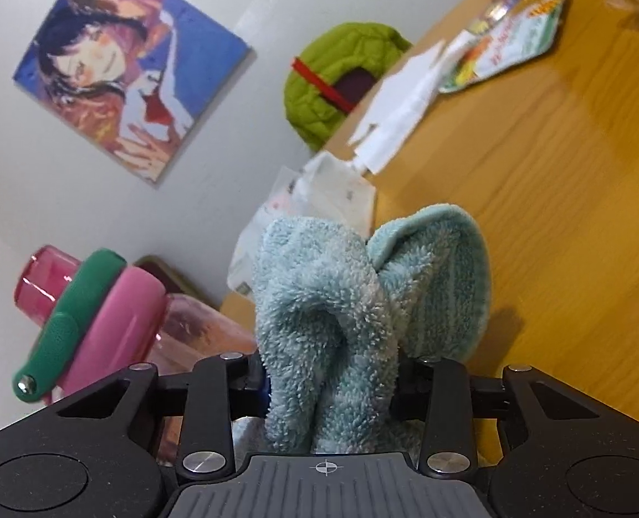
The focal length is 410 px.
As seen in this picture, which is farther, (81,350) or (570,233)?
(570,233)

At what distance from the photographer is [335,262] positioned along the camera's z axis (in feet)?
0.309

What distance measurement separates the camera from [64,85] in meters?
1.708

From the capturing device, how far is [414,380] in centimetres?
9.8

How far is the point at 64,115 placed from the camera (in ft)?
5.810

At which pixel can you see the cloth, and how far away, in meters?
(367,310), 0.092 meters

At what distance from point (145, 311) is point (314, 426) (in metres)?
0.106

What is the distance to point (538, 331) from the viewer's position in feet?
0.559

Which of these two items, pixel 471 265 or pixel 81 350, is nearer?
pixel 471 265

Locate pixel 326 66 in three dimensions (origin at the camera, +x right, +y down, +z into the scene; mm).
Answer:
(24, -834, 1652)

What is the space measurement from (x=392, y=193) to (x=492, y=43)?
21.9cm

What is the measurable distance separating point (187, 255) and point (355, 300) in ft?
7.160

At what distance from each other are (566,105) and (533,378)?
0.798 feet

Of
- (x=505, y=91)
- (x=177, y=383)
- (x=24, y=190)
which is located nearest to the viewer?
(x=177, y=383)

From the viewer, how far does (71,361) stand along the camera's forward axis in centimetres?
14.8

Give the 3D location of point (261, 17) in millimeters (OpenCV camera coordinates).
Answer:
(-287, -1154, 1716)

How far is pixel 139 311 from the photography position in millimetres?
166

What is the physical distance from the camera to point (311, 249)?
0.098 metres
